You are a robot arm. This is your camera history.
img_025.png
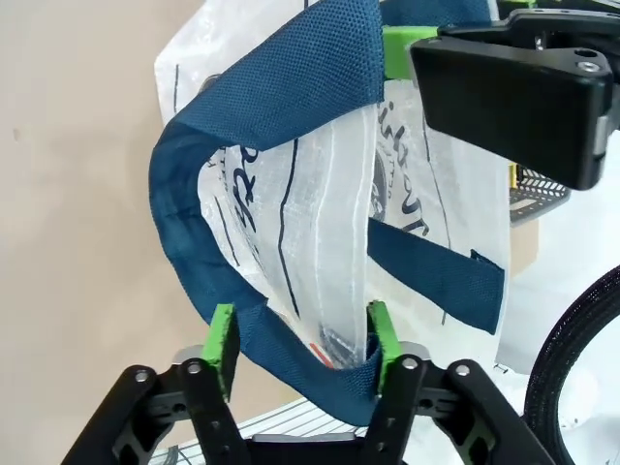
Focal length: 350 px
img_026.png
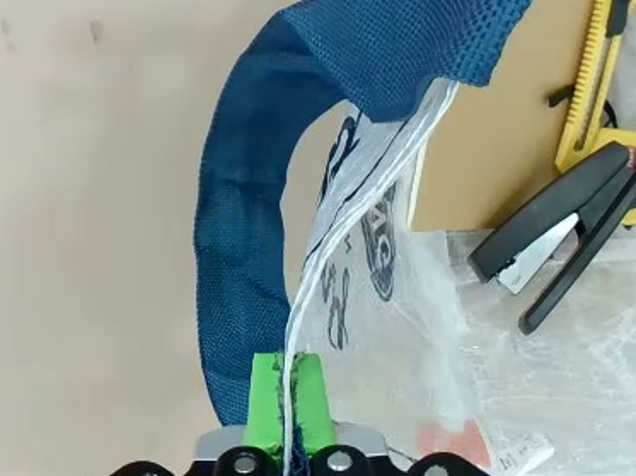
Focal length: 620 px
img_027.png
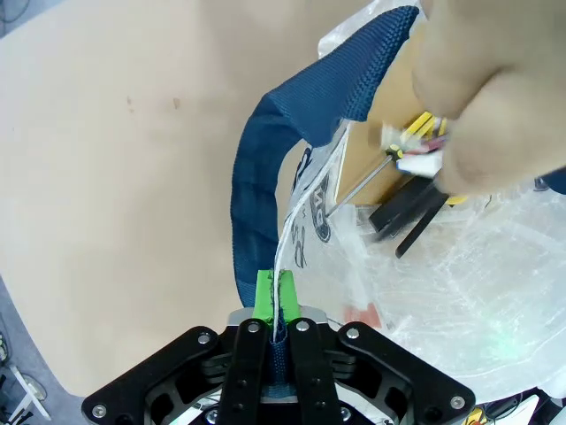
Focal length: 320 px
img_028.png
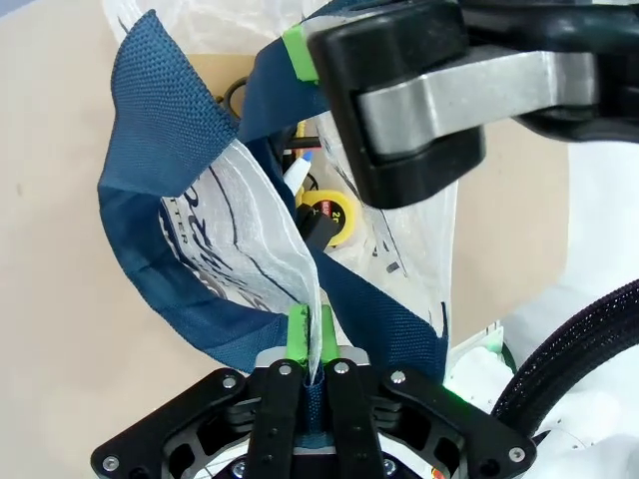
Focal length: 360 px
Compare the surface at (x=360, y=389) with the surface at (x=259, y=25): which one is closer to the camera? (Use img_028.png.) surface at (x=360, y=389)
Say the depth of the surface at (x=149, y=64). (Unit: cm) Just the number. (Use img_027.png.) 31.1
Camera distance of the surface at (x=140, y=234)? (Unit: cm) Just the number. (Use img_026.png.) 35.6
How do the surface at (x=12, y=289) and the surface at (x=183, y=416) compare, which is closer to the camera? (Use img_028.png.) surface at (x=183, y=416)
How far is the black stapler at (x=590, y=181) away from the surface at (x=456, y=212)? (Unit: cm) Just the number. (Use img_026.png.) 8.0
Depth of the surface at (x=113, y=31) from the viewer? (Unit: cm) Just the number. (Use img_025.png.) 26.4
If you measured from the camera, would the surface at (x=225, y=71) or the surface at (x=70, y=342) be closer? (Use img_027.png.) surface at (x=225, y=71)
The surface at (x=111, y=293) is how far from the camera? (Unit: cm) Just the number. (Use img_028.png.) 32.9
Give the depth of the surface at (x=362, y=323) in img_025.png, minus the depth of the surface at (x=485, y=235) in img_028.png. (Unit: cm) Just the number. -38.2
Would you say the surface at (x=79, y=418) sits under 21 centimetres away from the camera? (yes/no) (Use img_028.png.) No
